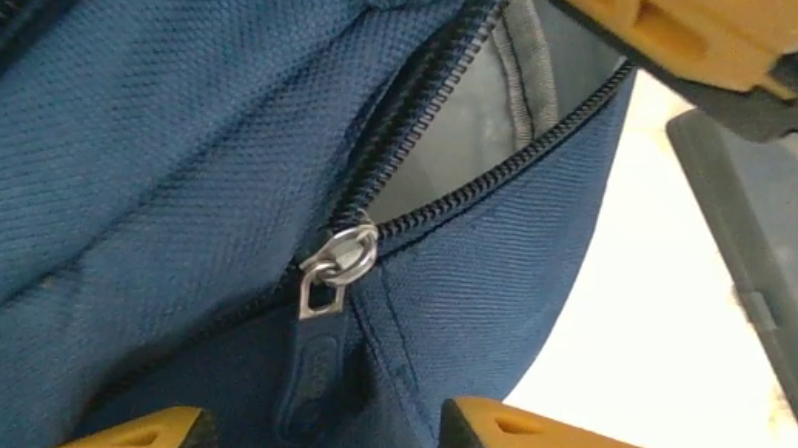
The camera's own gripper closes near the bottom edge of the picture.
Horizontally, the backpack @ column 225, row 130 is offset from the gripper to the left.
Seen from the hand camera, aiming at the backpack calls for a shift up.
